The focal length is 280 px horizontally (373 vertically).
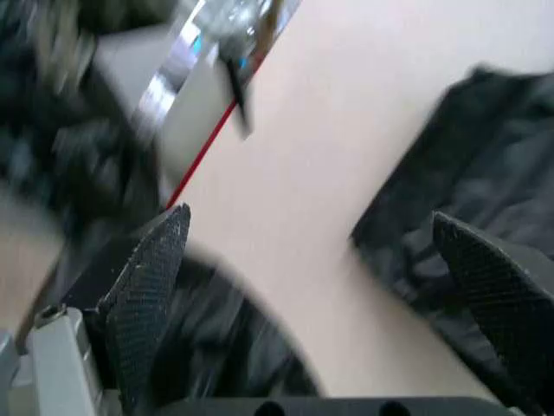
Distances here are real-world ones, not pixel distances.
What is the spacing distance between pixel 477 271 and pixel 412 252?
405 mm

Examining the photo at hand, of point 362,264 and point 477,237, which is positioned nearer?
point 477,237

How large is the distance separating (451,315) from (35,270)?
2.176 feet

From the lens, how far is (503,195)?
0.415 m

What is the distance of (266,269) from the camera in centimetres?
60.5

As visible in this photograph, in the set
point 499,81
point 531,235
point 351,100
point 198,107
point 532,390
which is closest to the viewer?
point 532,390

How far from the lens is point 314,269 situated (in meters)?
0.562

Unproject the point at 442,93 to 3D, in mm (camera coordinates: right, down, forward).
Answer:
(322, -167, 535)

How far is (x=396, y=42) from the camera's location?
0.598 metres

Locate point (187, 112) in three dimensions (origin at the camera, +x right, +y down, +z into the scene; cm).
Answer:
(-32.8, -27.7, 106.5)

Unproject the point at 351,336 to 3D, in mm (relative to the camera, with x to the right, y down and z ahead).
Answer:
(140, 170, 507)

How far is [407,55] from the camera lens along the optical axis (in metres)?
0.581

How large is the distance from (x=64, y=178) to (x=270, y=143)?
0.454m

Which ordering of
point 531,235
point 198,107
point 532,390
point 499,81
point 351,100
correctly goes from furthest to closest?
point 198,107, point 351,100, point 499,81, point 531,235, point 532,390

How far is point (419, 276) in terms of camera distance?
43.8cm

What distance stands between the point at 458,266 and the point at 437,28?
0.606 metres

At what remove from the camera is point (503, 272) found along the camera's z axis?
83mm

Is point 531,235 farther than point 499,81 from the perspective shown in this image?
No

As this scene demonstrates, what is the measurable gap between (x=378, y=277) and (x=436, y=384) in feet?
0.487

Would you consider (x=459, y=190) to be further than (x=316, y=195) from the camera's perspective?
No

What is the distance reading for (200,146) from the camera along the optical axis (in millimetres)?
1054

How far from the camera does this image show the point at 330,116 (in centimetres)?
62.6

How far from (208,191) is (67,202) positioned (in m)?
0.303
